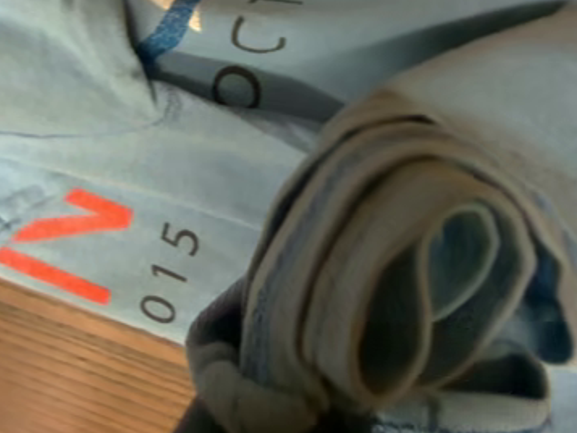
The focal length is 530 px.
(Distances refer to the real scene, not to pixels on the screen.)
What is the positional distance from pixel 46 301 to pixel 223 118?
11.8 centimetres

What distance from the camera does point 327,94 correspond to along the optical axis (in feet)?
0.494

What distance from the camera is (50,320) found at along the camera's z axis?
216 mm

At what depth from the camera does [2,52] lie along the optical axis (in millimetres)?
140

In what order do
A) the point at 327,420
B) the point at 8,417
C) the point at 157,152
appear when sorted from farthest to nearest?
the point at 8,417, the point at 157,152, the point at 327,420

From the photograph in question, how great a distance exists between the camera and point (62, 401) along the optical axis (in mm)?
239

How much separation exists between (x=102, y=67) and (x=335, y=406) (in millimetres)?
108

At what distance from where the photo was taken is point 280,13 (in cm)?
13.9

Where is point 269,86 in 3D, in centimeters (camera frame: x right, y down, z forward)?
(-0.6, -3.7, 14.9)

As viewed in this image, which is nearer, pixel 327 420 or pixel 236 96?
pixel 327 420

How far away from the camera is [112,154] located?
16.2 centimetres

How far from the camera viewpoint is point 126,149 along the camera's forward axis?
16.0cm

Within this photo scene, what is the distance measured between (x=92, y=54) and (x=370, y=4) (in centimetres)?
7.6

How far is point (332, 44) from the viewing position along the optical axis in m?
0.143

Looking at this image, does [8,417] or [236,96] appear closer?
[236,96]

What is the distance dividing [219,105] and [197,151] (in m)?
0.017

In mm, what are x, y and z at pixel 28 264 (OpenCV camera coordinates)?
(-97, 18, 191)

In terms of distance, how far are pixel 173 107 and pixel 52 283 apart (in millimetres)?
93

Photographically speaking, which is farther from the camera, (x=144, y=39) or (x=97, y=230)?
(x=97, y=230)

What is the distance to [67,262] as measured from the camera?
19.1 cm

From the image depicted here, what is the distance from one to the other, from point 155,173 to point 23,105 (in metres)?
0.043

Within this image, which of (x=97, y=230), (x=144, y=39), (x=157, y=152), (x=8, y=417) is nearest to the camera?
(x=144, y=39)

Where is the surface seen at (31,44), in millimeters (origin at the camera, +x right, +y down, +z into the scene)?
(-71, -47, 139)
